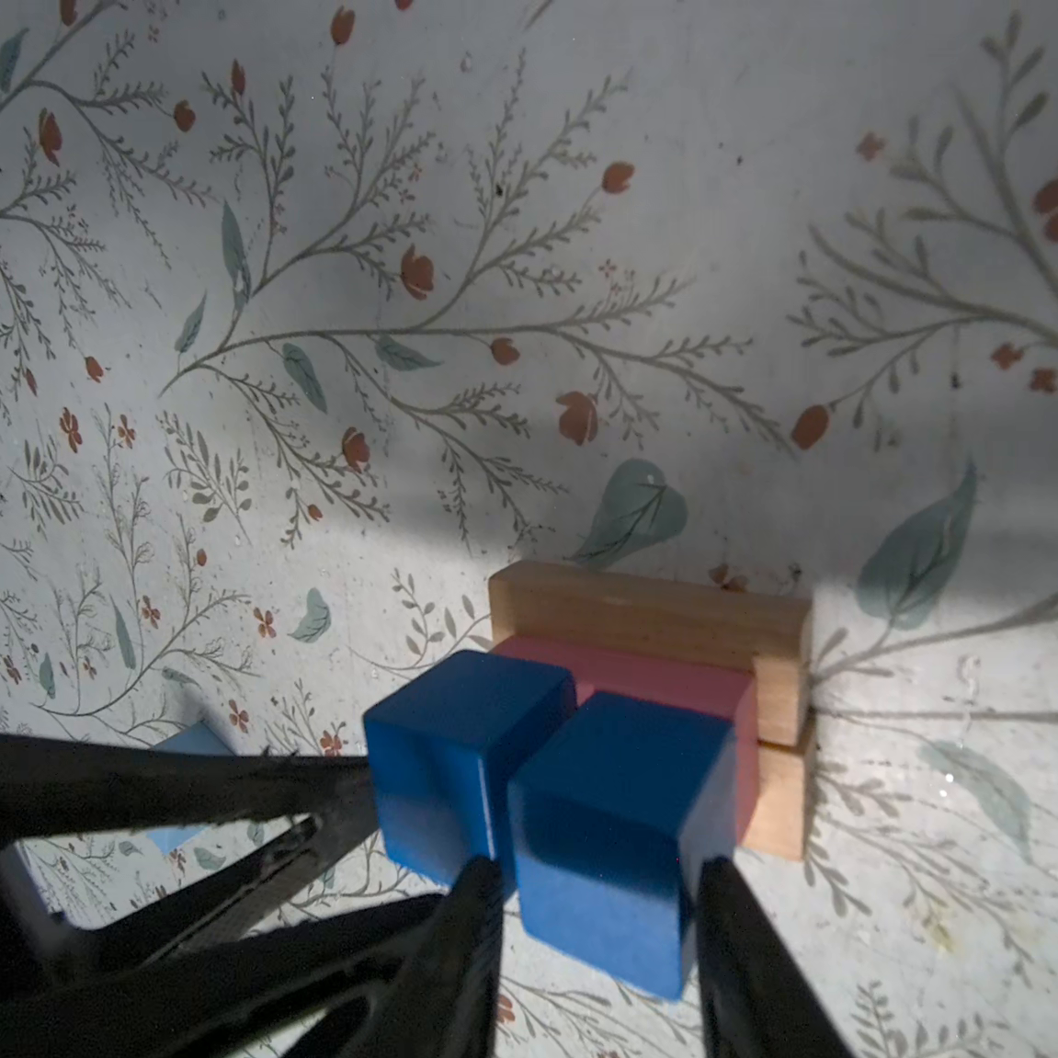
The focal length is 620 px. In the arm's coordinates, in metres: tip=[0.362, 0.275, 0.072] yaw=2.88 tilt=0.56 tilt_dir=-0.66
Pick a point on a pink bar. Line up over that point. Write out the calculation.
Pink bar: pixel (657, 673)
Spot straight below the gripper: (593, 891)
Error right in the image ≈ -0.007 m, ignoring height (the point only appears right of the landing spot because of the viewpoint)
Error up in the image ≈ 0.016 m
Image right, in the arm's axes = (cos(yaw), sin(yaw)) = (cos(2.88), sin(2.88)) = (-0.966, 0.259)
Image up, in the arm's axes = (-sin(yaw), cos(yaw)) = (-0.259, -0.966)
Move = error right × image right + error up × image up = -0.007 × (-0.966, 0.259) + 0.016 × (-0.259, -0.966) = (0.003, -0.017) m
New position = tip + move = (0.362, 0.275) + (0.003, -0.017) = (0.365, 0.258) m
Distance to move = √(0.003² + (-0.017)²) = 0.017 m
Lined up before moving (within 0.02 m)? 0.017 < 0.02, so yes
